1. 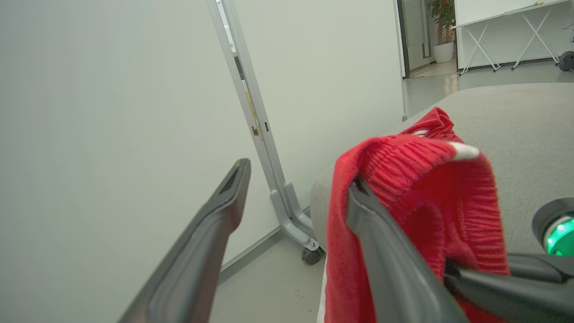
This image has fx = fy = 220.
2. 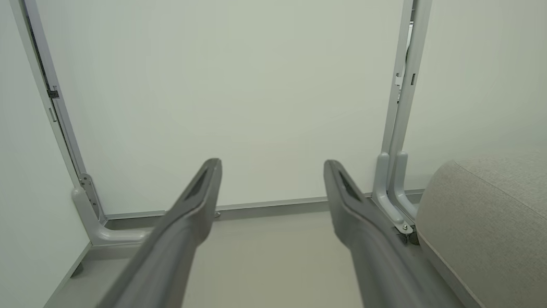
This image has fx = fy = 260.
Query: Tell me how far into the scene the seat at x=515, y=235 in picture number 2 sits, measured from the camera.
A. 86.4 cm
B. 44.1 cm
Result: B. 44.1 cm
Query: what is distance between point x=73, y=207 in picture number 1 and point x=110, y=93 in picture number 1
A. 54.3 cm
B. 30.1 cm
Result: B. 30.1 cm
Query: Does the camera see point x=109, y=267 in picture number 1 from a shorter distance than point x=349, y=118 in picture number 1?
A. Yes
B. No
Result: A. Yes
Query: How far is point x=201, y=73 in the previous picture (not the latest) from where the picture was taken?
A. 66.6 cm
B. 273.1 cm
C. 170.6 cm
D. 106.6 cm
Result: A. 66.6 cm
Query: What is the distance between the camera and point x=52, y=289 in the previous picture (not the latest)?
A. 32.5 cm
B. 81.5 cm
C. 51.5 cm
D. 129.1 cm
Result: C. 51.5 cm
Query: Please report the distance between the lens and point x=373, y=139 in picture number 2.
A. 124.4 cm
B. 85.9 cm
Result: B. 85.9 cm
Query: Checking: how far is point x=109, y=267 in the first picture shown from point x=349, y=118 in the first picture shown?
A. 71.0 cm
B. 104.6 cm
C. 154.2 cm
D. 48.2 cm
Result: B. 104.6 cm
